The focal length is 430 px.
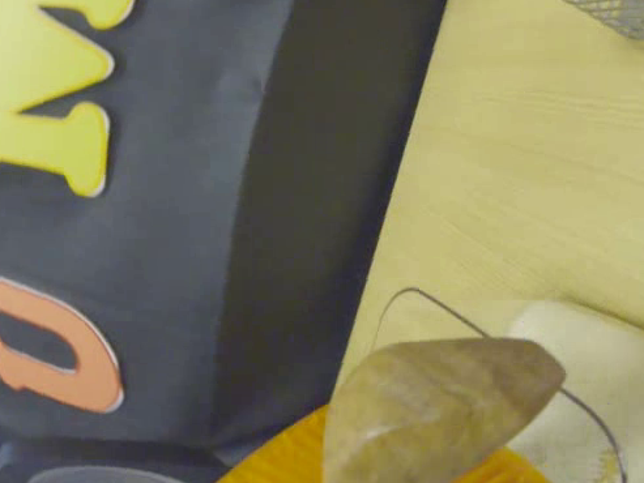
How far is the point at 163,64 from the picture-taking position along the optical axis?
0.39 m

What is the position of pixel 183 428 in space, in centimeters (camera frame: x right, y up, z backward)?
(-21.6, -31.6, -56.9)

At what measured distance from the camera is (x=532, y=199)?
0.29 metres

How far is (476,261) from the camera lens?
342 millimetres

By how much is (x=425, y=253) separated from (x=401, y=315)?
0.269 ft

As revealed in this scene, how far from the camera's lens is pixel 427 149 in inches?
17.04

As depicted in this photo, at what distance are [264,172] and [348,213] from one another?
116mm

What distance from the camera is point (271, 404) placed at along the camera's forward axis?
59.9 centimetres

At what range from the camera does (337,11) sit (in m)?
0.39

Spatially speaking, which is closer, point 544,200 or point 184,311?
point 544,200

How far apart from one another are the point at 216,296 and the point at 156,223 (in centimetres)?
12.5

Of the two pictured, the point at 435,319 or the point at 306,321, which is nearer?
the point at 435,319

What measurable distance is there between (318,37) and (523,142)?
24.6 cm

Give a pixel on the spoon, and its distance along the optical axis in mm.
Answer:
[430, 422], 70 mm

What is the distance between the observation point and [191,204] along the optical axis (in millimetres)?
459

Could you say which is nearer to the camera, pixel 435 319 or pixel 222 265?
pixel 435 319

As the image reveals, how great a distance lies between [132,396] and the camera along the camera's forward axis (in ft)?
1.75

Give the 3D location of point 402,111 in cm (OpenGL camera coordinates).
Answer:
(9.0, 17.0, -46.7)
